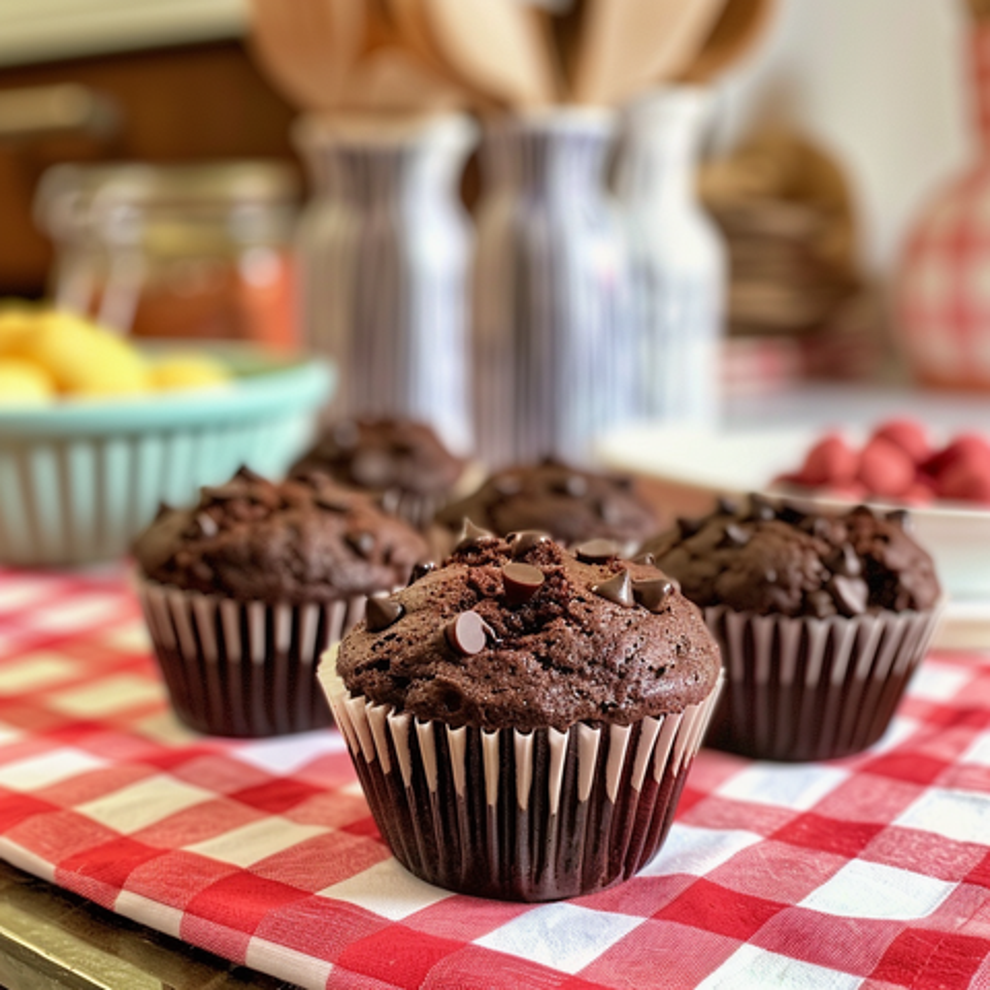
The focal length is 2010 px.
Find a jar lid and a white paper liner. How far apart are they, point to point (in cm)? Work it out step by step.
Jar lid: pixel (163, 186), depth ~ 77.1 cm
White paper liner: pixel (518, 795), depth ~ 40.1 cm
Difference in the image plane ~ 22.1 cm
Depth difference = 77.1 - 40.1 = 37.0 cm
Total distance = sqrt(difference in the image plane**2 + depth difference**2) = sqrt(22.1**2 + 37.0**2) = 43.1 cm
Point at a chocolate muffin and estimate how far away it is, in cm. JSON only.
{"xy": [526, 714], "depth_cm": 39.7}
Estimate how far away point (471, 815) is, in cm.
40.2
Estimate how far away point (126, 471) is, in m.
0.56
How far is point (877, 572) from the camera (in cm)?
44.9
